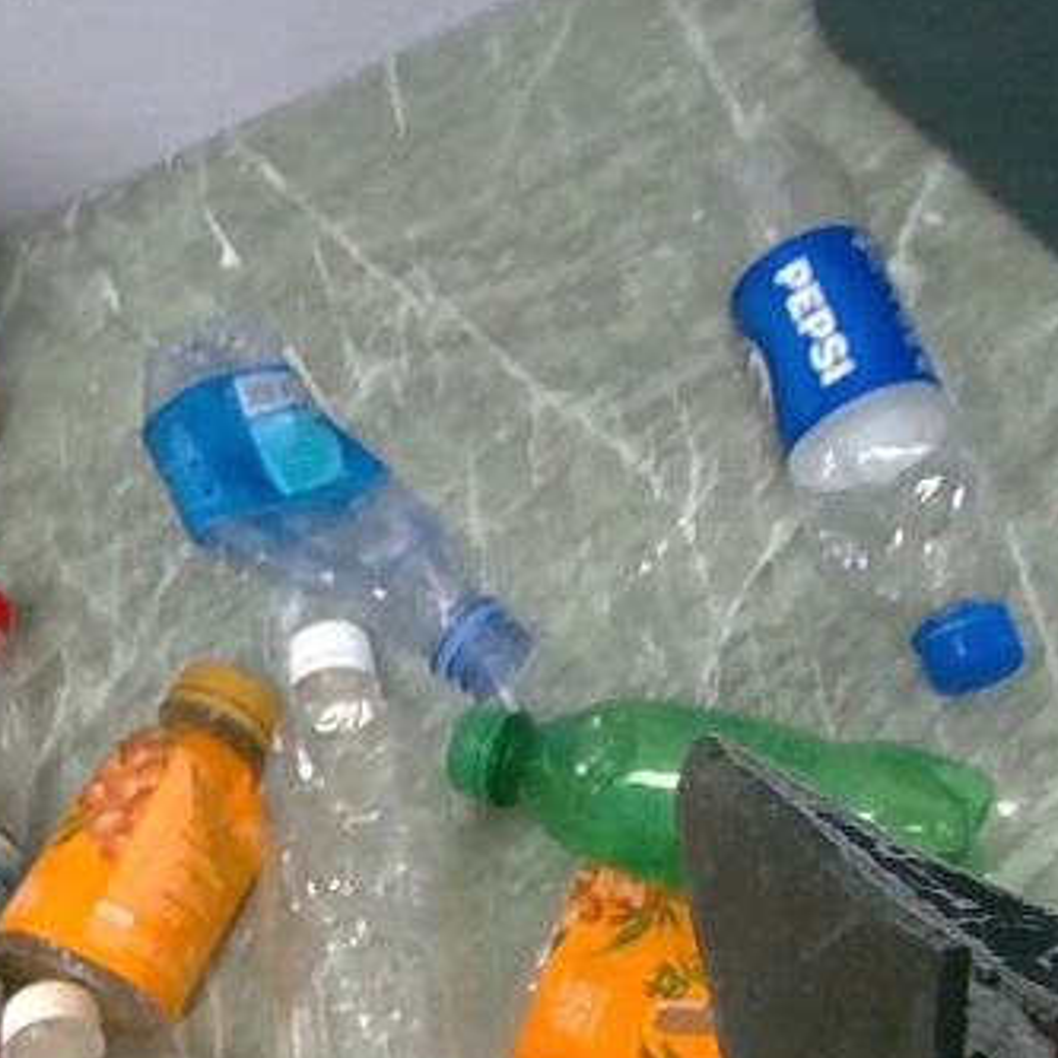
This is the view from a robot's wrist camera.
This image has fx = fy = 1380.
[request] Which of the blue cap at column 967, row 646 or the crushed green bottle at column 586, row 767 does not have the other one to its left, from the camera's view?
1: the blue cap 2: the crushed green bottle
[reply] 2
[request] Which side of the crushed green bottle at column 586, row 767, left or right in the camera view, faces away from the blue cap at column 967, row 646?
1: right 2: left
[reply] 2
